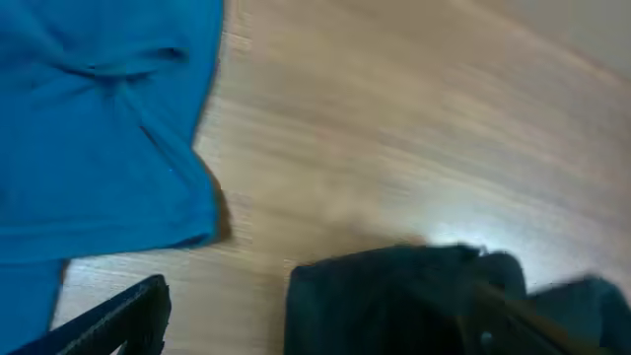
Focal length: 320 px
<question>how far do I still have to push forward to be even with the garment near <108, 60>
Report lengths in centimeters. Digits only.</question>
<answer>18.2</answer>
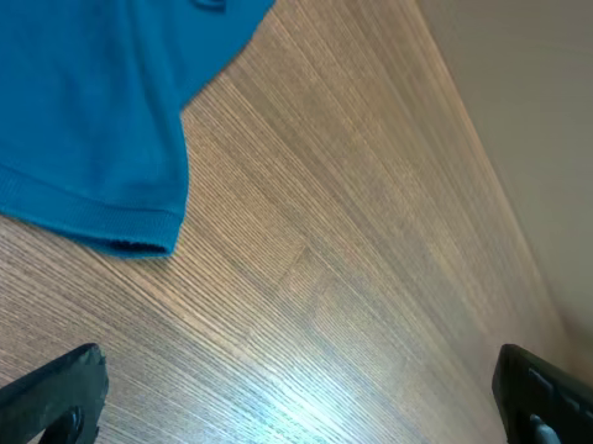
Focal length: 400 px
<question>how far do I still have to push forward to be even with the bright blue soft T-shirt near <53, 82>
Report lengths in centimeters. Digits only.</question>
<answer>12.0</answer>
